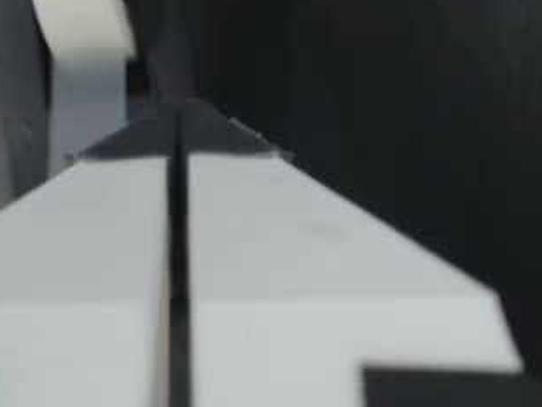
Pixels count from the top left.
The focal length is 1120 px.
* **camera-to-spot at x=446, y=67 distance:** 0.317 metres
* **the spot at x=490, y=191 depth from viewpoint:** 0.311 metres
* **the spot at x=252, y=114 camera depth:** 0.320 metres
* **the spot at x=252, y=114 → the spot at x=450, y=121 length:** 0.055 metres
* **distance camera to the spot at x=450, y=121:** 0.314 metres
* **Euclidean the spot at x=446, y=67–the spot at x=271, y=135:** 0.052 metres
